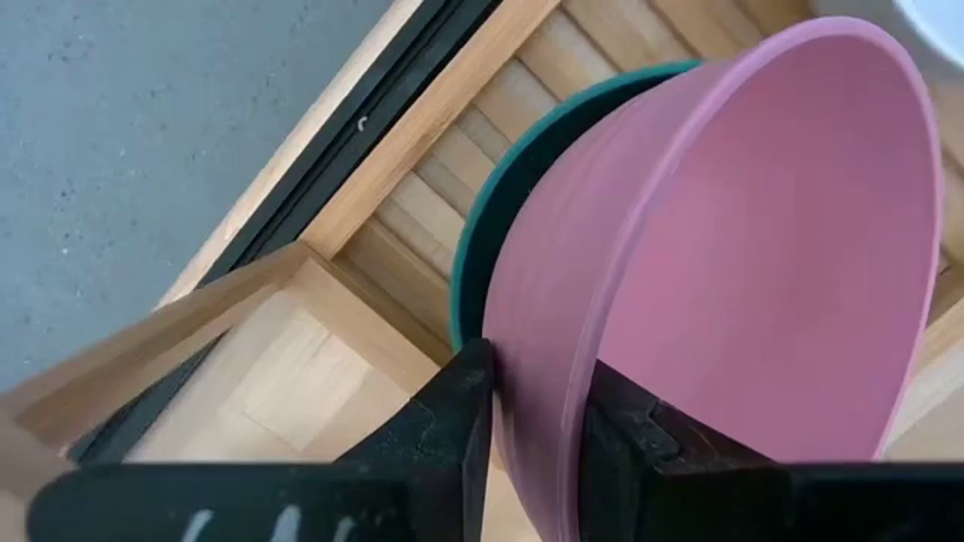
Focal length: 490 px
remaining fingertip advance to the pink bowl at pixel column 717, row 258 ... 6 cm
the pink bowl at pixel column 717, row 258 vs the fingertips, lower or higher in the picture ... higher
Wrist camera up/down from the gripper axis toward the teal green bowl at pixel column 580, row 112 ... up
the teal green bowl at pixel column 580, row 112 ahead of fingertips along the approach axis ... 7 cm
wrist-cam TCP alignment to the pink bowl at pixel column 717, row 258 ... 7 cm right, 1 cm up
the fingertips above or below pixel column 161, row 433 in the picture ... above
